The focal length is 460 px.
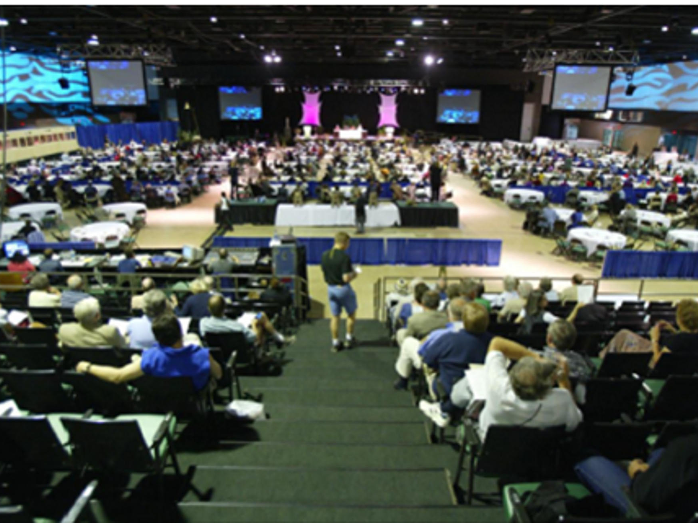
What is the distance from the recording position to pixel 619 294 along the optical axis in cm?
879

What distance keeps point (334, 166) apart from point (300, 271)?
14.0 m

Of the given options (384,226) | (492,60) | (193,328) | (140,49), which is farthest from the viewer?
(492,60)

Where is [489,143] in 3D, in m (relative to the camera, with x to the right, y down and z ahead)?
(11.05, -9.30, 35.77)

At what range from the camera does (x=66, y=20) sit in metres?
17.1

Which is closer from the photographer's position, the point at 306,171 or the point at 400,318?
the point at 400,318

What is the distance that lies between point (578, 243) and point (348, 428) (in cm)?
1020

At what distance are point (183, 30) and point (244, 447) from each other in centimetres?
2179

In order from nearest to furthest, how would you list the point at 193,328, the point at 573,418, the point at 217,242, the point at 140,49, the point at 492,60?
the point at 573,418
the point at 193,328
the point at 217,242
the point at 140,49
the point at 492,60

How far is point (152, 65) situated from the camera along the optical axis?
21876mm

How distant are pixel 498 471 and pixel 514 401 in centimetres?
45

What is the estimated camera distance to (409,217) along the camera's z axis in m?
14.7

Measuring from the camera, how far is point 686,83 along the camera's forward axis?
26508mm

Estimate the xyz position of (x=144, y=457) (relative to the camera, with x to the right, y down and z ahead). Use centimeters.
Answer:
(-115, 111, 258)

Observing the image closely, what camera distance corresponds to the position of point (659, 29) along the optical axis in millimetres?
17280

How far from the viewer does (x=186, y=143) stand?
30.5 meters

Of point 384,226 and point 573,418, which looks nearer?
point 573,418

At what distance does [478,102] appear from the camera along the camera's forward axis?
3677 cm

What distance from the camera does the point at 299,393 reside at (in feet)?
14.5

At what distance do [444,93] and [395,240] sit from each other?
29282mm

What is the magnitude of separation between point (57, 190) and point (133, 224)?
3934mm

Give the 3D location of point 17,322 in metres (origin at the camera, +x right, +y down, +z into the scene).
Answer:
(-3.53, 0.65, 4.88)

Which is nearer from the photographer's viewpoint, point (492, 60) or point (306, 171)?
point (306, 171)
